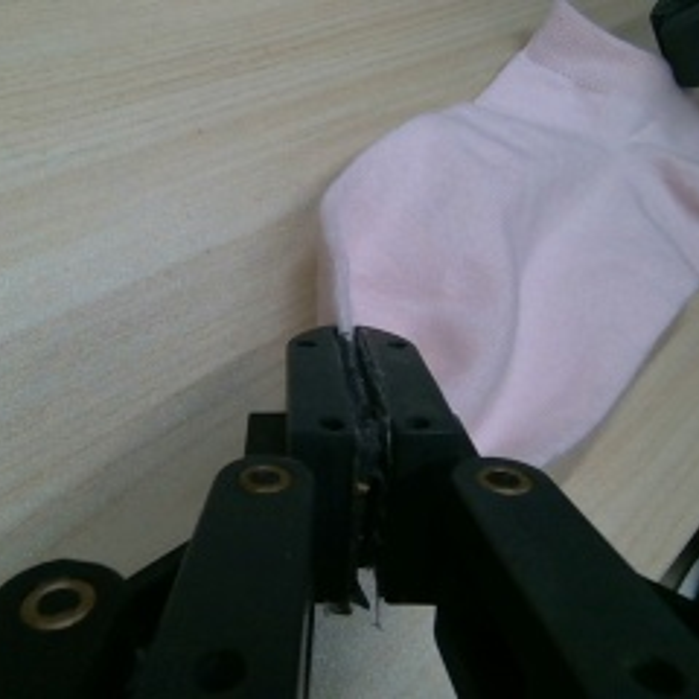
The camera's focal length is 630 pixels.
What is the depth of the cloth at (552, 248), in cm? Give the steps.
Physical size: about 7.5 cm
Opposite edges: (427, 115), (647, 348)
Size in the image = sqrt((647 - 427)^2 + (348 - 115)^2) = 320 px
Depth = focal length * physical size / size in the image = 630 * 7.5 / 320 = 14.8 cm
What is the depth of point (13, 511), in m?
0.097
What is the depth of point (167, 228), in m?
0.128
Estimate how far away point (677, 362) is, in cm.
16.0
